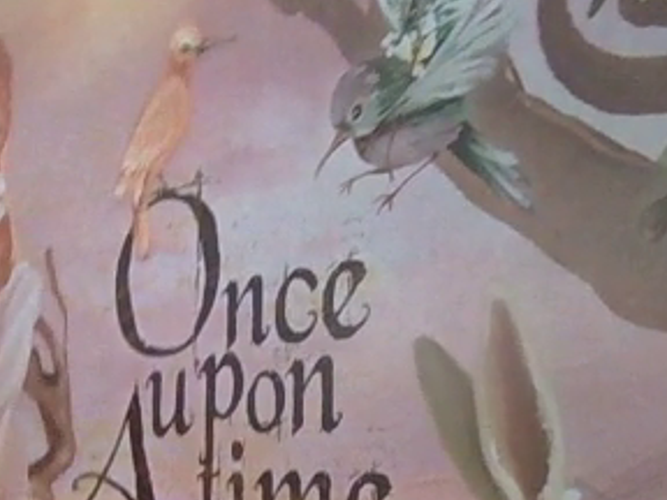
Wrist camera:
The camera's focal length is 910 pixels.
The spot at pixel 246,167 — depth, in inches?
5.5 inches.

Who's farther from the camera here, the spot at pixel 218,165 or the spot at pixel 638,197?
The spot at pixel 218,165.

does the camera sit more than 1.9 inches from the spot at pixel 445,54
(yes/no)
Yes.

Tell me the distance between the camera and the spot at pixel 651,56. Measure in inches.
3.8 inches.

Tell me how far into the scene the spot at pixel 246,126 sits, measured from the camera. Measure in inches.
5.5 inches.

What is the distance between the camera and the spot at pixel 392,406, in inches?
4.5 inches.

